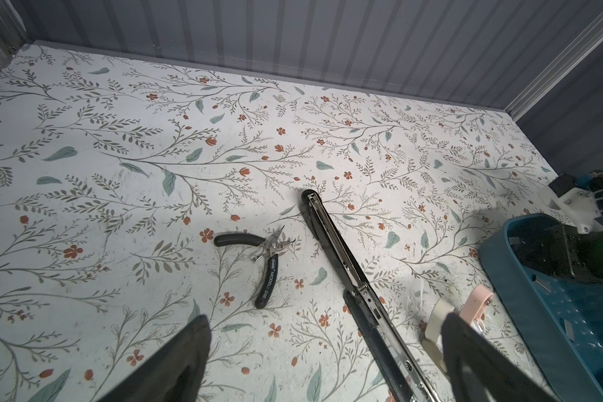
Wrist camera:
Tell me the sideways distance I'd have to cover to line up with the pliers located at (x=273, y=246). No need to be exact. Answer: From here, 0.06 m to the left.
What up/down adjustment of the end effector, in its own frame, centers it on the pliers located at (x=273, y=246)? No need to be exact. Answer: It's 0.10 m down in the gripper's frame.
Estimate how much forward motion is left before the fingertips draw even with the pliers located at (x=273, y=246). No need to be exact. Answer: The pliers located at (x=273, y=246) is 0.18 m ahead.
